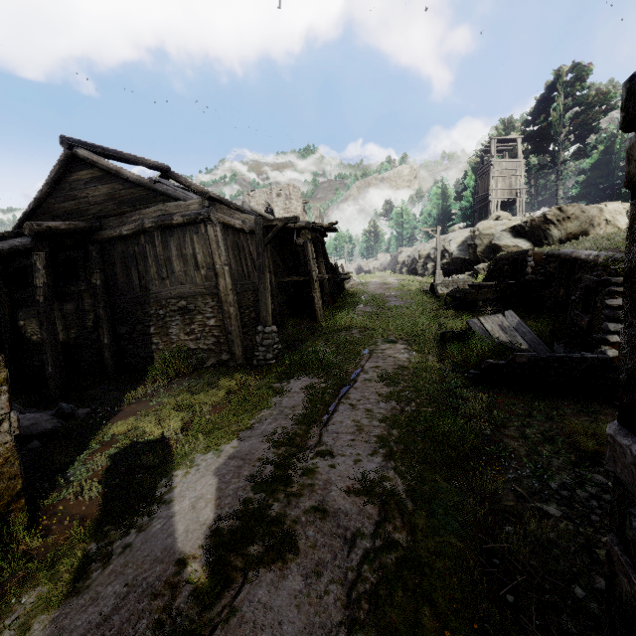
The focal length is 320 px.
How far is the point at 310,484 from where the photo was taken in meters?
4.87

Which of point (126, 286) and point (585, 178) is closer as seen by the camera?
point (126, 286)

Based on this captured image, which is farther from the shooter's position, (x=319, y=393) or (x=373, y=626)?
(x=319, y=393)

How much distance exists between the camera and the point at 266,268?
10.5m

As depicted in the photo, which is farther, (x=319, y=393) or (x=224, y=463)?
(x=319, y=393)

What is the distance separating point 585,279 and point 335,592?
33.3 ft

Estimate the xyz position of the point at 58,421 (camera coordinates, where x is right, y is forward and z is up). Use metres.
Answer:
(-6.19, 7.58, -2.47)

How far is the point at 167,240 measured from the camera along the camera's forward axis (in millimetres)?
11172

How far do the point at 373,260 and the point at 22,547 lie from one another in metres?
68.2

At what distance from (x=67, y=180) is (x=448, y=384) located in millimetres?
14618

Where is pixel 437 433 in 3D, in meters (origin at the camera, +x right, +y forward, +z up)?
(2.13, 5.65, -2.06)

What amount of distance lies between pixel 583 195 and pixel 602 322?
43689mm

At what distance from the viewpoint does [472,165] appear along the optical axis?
42062 mm

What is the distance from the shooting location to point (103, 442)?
6.71 m

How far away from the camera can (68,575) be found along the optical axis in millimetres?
3648

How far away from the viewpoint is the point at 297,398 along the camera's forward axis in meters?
7.70

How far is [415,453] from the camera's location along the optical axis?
5.41 metres

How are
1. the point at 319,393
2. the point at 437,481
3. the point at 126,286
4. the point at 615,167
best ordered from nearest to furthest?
the point at 437,481
the point at 319,393
the point at 126,286
the point at 615,167

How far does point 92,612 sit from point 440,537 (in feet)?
12.7

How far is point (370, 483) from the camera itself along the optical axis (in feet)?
15.3

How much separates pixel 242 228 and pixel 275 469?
10250 millimetres

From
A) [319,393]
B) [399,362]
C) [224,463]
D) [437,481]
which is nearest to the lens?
[437,481]

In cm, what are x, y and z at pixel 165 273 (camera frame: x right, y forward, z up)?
(-535, 1116, 155)
